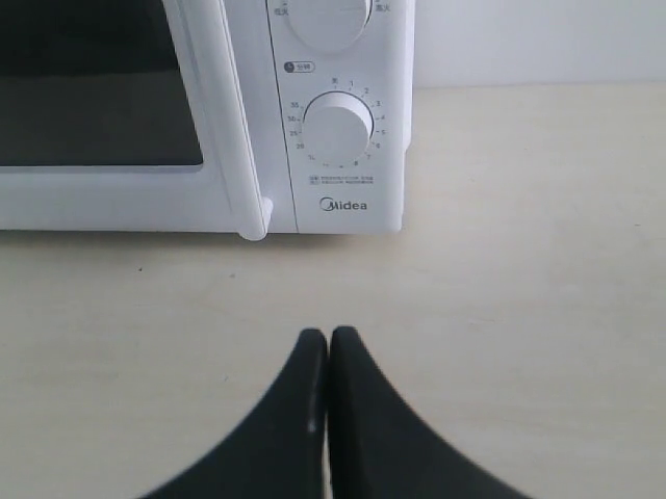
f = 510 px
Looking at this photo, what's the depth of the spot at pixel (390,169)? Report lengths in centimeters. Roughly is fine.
34 centimeters
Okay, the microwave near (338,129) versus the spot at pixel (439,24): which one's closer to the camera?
the microwave near (338,129)
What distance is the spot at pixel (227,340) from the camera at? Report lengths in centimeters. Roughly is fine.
33 centimeters
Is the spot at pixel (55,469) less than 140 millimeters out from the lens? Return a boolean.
false
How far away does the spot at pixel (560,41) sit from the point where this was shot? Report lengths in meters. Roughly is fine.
0.57 meters
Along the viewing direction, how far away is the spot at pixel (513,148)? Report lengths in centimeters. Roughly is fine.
50 centimeters
